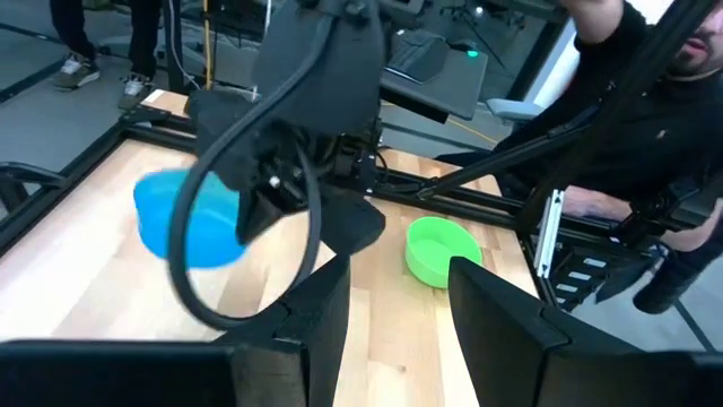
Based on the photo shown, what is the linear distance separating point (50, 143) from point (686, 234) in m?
2.334

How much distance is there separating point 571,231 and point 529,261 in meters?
0.146

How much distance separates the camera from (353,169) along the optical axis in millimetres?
643

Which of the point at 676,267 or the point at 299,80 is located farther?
the point at 676,267

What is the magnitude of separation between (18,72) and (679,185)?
2888 mm

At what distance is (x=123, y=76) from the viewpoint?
2.237 m

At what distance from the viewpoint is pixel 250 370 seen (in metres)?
0.038

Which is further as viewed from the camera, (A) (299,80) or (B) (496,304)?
(A) (299,80)

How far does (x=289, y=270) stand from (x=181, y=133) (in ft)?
1.081

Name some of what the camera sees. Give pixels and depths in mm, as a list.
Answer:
- person (655, 103): 660 mm

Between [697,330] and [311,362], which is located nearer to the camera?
[311,362]

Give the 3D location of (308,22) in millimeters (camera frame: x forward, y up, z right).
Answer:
(180, 92, -28)

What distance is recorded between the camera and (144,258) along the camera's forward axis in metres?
0.451

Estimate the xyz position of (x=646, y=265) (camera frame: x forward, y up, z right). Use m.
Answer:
(0.744, -0.119, 0.580)

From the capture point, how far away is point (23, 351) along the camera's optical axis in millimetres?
35

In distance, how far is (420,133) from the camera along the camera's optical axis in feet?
8.466

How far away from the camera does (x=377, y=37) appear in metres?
0.180

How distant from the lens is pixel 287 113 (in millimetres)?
196
